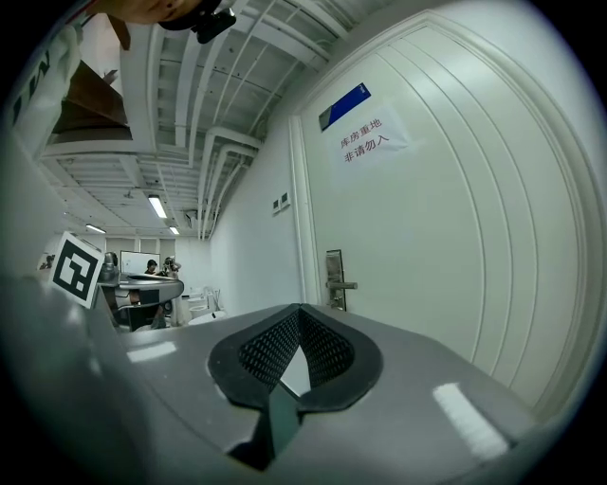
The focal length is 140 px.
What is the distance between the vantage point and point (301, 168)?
2.338 ft

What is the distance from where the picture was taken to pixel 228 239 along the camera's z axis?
220.3 cm

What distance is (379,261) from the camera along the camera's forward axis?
0.408 metres

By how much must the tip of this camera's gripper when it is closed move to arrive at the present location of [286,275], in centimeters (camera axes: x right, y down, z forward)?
(-8.6, 15.6, 70.5)

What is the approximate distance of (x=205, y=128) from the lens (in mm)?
1133

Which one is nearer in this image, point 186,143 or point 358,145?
point 358,145

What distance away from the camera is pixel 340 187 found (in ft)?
1.736

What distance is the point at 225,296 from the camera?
2.579m

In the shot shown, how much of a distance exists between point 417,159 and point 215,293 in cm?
441.9

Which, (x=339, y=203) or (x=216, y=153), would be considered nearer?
(x=339, y=203)

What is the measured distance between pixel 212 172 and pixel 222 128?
82.2 cm

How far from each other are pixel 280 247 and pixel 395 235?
2.142 ft

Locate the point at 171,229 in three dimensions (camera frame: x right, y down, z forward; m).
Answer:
(-4.101, -0.294, 3.526)

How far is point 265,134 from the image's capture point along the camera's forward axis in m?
1.162

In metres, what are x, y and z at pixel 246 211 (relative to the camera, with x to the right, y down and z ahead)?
(-0.605, -0.293, 1.453)

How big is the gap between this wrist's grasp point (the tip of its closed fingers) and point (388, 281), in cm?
38.9

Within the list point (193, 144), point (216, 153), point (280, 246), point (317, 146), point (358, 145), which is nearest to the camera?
point (358, 145)

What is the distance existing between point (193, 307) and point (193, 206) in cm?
241.9

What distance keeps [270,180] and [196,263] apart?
190.32 inches

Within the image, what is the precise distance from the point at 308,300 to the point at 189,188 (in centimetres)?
295.6

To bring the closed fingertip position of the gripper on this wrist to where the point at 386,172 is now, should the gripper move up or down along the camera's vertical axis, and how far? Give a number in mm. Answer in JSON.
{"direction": "up", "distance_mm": 260}

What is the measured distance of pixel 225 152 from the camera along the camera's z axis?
1.203m

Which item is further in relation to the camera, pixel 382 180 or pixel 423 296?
pixel 382 180

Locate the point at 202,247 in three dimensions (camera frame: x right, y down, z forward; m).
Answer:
(-3.494, 0.299, 4.389)

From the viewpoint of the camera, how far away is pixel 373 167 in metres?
0.421

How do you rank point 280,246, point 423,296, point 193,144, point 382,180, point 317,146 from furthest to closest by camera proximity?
point 193,144
point 280,246
point 317,146
point 382,180
point 423,296

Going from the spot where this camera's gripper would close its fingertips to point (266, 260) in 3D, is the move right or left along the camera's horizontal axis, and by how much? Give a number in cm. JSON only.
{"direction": "left", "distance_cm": 26.9}
